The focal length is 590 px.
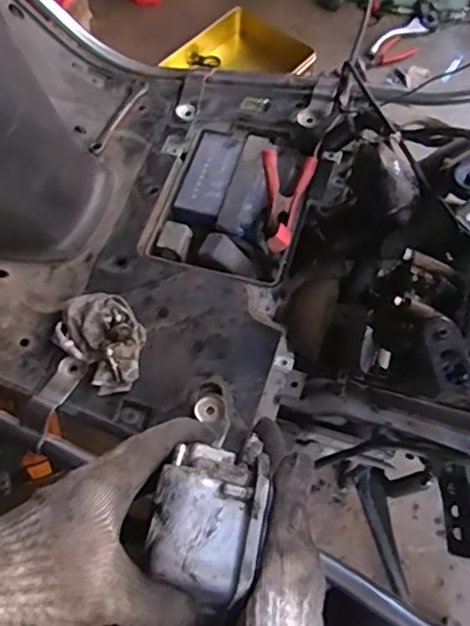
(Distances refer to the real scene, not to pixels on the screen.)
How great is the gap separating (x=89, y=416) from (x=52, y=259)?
17.8 cm

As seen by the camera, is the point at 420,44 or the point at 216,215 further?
the point at 420,44

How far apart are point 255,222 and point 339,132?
0.132m

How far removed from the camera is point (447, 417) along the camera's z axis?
433 millimetres

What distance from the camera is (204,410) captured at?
1.769ft

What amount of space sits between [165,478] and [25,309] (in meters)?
0.330

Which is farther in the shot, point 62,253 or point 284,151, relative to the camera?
point 284,151

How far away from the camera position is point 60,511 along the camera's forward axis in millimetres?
328

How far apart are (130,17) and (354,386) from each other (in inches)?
44.29

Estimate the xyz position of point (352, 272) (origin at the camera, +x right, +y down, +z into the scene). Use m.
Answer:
(0.147, -0.051, 0.730)

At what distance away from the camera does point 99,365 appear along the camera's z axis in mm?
568

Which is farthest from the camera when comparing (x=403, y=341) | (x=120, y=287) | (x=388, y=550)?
(x=388, y=550)

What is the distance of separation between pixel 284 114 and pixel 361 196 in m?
0.138

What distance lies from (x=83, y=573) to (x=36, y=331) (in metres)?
0.335

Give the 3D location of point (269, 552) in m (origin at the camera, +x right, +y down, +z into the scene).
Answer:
(0.019, 0.130, 0.320)

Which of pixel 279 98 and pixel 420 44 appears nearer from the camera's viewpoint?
pixel 279 98

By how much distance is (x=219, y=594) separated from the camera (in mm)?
320

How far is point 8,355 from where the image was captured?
596 millimetres

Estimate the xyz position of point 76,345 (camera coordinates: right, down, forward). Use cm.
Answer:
(-15.5, 3.2, 58.0)

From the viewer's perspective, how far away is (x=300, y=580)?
0.309 meters

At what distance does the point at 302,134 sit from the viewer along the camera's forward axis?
2.230ft

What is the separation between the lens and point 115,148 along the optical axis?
0.692 meters

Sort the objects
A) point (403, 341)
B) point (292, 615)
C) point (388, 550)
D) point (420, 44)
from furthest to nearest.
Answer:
point (420, 44) → point (388, 550) → point (403, 341) → point (292, 615)
